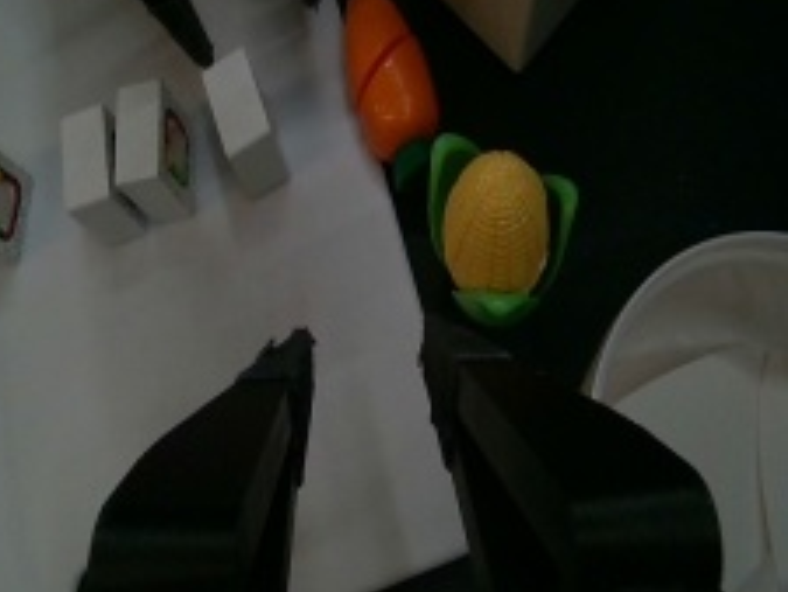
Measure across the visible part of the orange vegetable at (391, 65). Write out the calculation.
Actual size ≈ 3.5 cm
Opposite edges: (349, 80), (422, 55)
Size in the image = √((422 - 349)² + (80 - 55)²) = 77 px
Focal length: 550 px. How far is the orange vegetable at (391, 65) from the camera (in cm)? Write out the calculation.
Distance = focal length × actual size / size in the image = 550 × 3.5 / 77 = 25.0 cm
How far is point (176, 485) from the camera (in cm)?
8.1
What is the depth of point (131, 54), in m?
0.309
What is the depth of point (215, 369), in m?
0.262
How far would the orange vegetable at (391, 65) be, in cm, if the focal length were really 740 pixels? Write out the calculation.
Distance = focal length × actual size / size in the image = 740 × 3.5 / 77 = 33.6 cm
